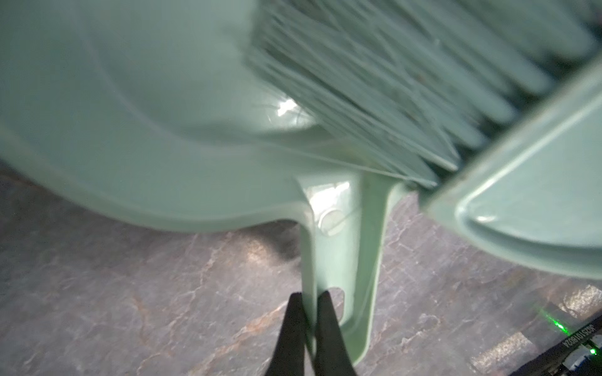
Who is nearer to the camera, the surface at (411, 265) or the surface at (53, 237)?
the surface at (53, 237)
Hey, which is nearer the camera, the surface at (123, 55) or the surface at (213, 258)?
the surface at (123, 55)
I'd like the distance from the camera to the surface at (111, 364).
4.3in
how far away is the surface at (284, 129) from the camera in this shot
3.0in
Could you estimate how far the surface at (124, 47) is from the camera?
2.4in
what is distance between the surface at (124, 47) and the surface at (411, 265)
6.5in
What is the true 3D distance from the surface at (213, 258) to the surface at (123, 55)?
3.1in
